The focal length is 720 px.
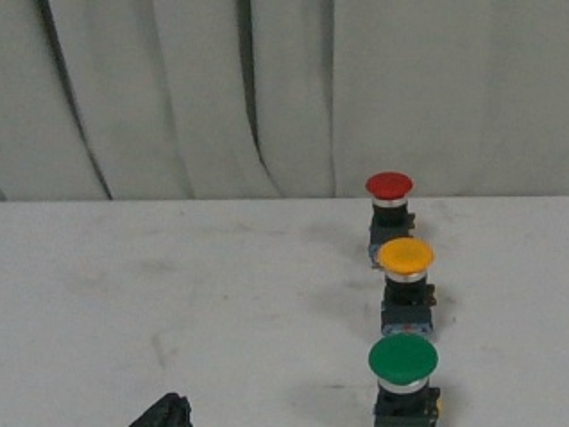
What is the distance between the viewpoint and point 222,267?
621 millimetres

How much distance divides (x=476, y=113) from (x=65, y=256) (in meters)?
0.39

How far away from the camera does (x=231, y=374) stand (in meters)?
0.50

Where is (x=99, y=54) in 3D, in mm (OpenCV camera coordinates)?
(-156, -136, 647)

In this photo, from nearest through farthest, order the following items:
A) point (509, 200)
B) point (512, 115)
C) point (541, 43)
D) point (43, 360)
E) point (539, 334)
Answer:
point (539, 334) < point (43, 360) < point (541, 43) < point (512, 115) < point (509, 200)

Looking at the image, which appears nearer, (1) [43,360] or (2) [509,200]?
(1) [43,360]

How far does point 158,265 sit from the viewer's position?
63.5cm

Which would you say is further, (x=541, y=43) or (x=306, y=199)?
(x=306, y=199)

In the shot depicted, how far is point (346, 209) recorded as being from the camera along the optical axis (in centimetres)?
68.7

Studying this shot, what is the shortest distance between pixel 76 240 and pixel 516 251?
39.8 cm

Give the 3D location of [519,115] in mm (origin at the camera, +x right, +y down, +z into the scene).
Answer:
(210, -89, 619)

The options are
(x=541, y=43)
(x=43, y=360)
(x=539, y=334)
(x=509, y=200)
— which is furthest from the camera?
(x=509, y=200)

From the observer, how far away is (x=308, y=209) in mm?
695

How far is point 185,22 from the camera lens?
0.61 meters

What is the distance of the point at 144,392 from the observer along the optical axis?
49.5 centimetres

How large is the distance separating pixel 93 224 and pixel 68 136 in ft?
0.28

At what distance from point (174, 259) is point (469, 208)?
10.86 inches

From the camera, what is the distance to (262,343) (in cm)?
52.6

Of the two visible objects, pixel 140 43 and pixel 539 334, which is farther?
pixel 140 43

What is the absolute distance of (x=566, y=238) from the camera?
60.3 cm

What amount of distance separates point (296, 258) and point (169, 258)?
0.366 feet

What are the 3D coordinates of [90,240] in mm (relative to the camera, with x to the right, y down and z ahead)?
(-174, 25, 684)

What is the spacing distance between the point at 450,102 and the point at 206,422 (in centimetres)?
34.4
